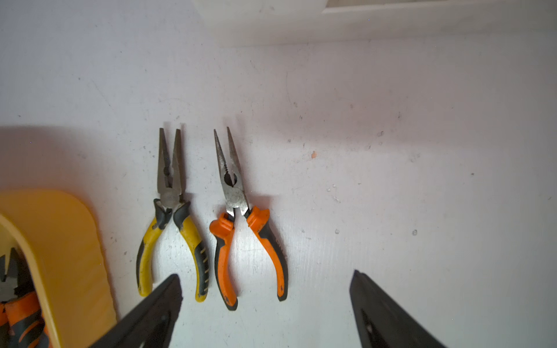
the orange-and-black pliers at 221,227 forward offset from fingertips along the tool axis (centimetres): 7.7
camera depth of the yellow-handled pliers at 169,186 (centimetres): 18.5
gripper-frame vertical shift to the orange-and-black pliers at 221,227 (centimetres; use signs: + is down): 3.4
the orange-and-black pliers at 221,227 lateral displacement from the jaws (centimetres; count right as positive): -4.7
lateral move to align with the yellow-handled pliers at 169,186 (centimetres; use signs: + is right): -9.8
